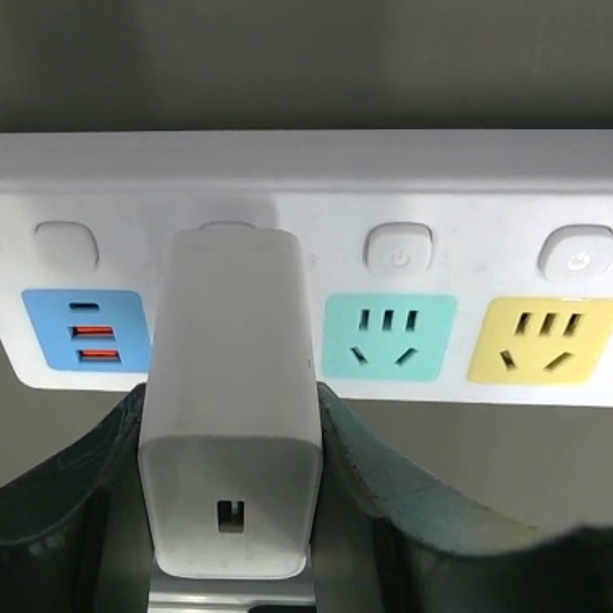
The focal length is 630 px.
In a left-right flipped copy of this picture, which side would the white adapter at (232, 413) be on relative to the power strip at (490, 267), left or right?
right

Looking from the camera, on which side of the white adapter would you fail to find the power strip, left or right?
left

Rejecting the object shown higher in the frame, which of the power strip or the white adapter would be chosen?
the white adapter

